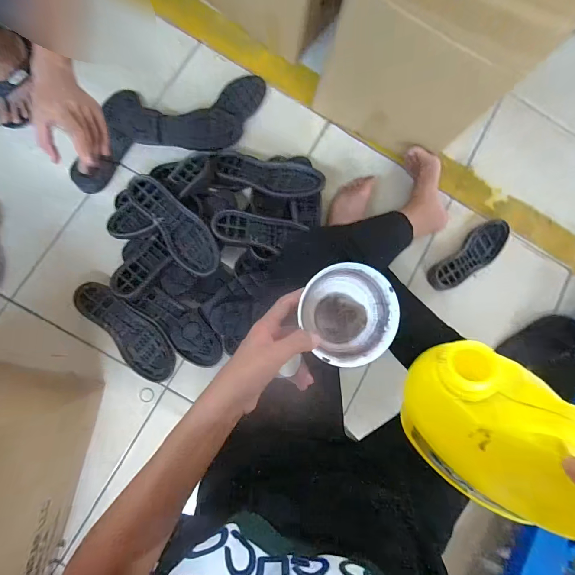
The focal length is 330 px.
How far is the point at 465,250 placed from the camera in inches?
35.33

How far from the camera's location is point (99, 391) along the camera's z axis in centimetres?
74.8

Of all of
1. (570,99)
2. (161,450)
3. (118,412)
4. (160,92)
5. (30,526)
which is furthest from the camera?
(570,99)

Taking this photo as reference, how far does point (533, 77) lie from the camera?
3.424 feet

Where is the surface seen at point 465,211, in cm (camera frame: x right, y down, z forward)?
(48.8, -20.9, 90.8)

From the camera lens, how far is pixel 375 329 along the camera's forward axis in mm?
400

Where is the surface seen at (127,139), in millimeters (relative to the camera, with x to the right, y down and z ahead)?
(-369, -343, 764)

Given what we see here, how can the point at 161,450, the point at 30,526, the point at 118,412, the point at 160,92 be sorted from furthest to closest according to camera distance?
1. the point at 160,92
2. the point at 118,412
3. the point at 30,526
4. the point at 161,450

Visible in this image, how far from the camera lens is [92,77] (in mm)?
729

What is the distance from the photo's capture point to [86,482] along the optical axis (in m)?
0.684

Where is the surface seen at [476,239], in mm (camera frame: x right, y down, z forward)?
(516, -132, 903)

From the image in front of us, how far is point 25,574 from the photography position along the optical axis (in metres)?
0.533

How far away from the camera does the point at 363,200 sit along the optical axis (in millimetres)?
838

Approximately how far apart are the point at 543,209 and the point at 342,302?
1035 millimetres

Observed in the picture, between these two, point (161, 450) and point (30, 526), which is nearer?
point (161, 450)

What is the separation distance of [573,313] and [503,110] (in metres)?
0.624

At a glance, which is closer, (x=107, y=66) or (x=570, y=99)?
(x=107, y=66)

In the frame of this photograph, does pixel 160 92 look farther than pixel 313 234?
Yes

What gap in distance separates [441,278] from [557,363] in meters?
0.374

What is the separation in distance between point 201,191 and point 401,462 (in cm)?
66.6

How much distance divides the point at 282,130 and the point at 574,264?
0.934m

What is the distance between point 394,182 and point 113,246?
720mm

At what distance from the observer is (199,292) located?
0.761m
